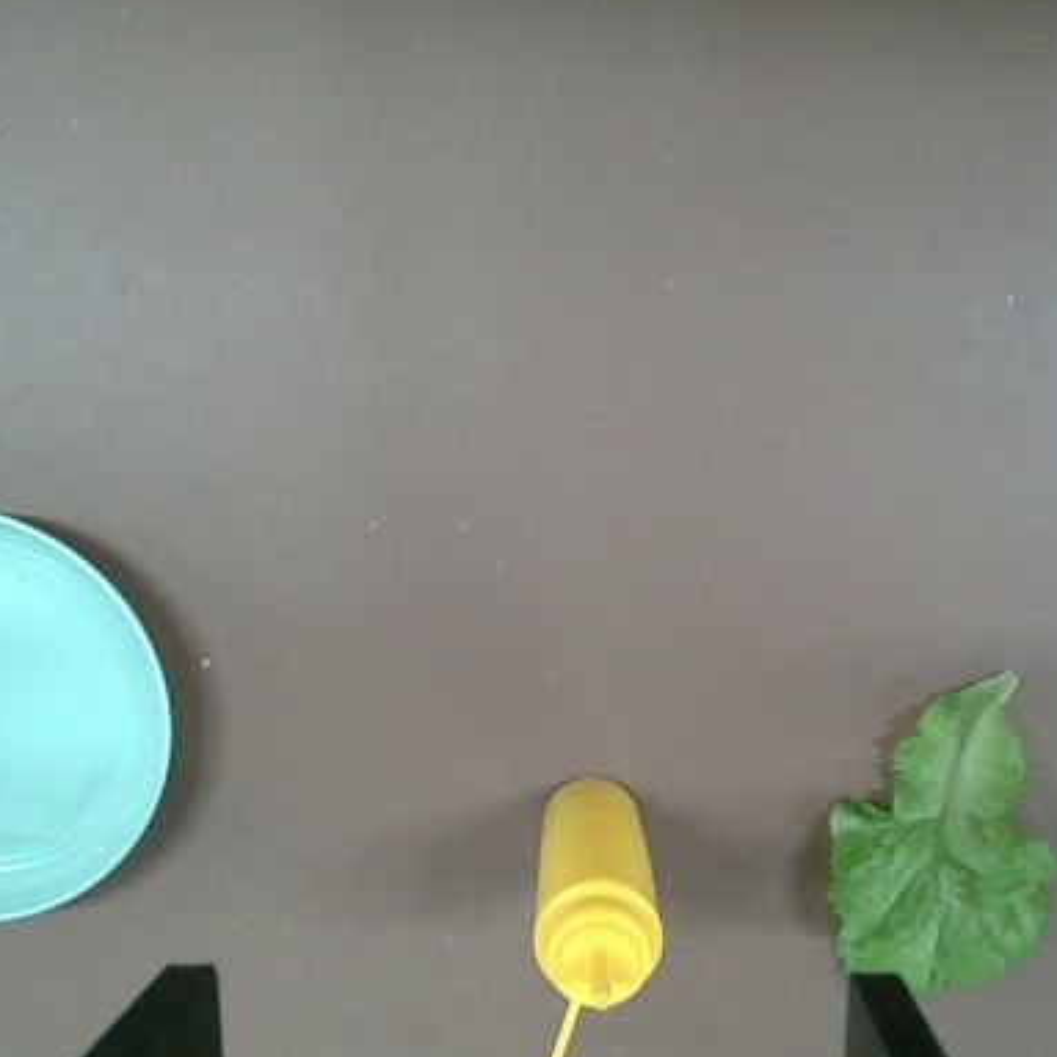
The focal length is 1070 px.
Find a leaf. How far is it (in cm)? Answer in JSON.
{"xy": [942, 881], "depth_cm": 53.1}
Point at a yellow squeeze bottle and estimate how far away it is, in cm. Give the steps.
Location: (597, 928)
Opposite edges: (535, 957), (656, 962)
Size in pixels = sqrt((656 - 535)**2 + (962 - 957)**2) = 121 px
Real size ~ 4.4 cm
Distance = focal length * real size / size in pixels = 1070 * 4.4 / 121 = 38.9 cm
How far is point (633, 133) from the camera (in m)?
0.48
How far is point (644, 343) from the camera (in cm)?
49.7
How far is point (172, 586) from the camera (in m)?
0.51
